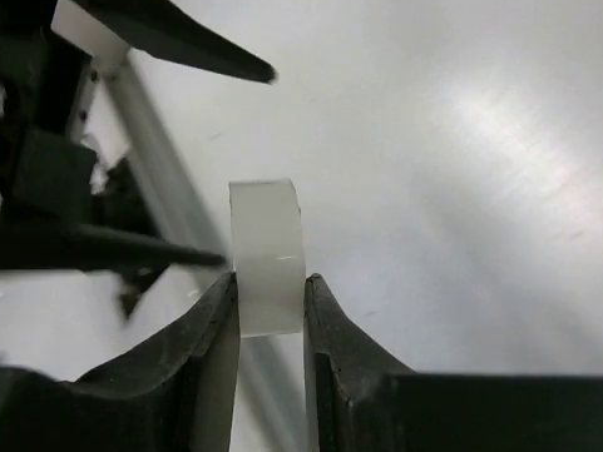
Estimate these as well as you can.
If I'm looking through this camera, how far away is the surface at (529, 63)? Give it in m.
0.379 metres
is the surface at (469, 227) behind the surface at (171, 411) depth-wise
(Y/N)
Y
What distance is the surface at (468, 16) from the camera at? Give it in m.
0.413 metres
